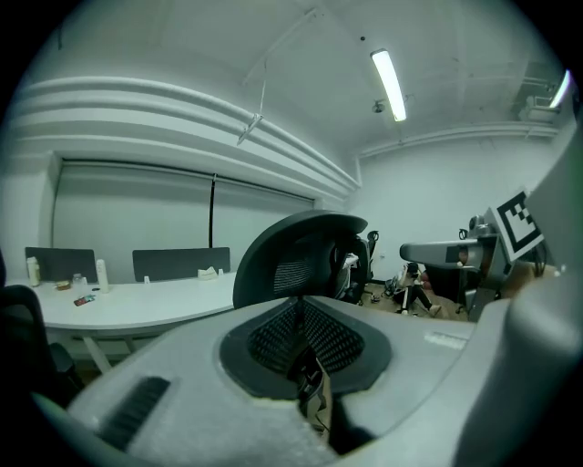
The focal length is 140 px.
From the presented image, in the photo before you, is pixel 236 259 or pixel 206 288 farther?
pixel 236 259

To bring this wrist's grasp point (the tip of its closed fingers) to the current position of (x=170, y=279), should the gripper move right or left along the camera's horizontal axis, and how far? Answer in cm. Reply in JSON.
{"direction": "left", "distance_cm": 95.2}

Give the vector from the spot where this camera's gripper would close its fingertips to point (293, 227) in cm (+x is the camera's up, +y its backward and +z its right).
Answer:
(5.8, -4.6, -0.8)

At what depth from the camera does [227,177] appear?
141.9 centimetres

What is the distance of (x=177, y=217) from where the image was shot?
1.089 meters

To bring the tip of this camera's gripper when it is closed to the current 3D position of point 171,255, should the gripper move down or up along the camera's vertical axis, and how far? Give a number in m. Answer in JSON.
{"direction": "down", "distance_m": 0.130}

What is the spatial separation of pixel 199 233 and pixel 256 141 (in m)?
1.061

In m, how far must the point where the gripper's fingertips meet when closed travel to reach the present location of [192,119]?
1.323

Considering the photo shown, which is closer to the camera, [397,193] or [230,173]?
[230,173]

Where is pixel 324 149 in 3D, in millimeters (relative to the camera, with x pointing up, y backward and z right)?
(1566, -2348, 589)

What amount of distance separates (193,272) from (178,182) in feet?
2.894

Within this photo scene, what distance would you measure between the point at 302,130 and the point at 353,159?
1273 mm

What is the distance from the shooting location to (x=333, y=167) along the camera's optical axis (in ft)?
5.500

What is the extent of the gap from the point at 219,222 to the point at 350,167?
2863 millimetres

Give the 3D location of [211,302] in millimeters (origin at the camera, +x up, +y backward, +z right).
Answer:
(-384, -634, -444)

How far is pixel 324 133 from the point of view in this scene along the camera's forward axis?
2.329 m

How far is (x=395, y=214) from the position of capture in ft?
7.406

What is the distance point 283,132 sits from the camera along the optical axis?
1066 millimetres

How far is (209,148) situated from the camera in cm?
109.3

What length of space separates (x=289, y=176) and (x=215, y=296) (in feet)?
5.559

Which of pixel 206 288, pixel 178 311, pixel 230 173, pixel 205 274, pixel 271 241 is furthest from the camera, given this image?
pixel 230 173

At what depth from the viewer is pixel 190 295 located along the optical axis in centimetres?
67.2

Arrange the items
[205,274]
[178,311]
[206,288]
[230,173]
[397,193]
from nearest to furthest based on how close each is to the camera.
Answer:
[178,311] → [206,288] → [205,274] → [230,173] → [397,193]

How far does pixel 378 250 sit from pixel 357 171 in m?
1.602

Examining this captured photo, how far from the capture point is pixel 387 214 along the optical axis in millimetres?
2359

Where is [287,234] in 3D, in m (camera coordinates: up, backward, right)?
(-0.004, -0.159, -0.007)

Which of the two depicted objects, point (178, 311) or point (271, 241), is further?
point (178, 311)
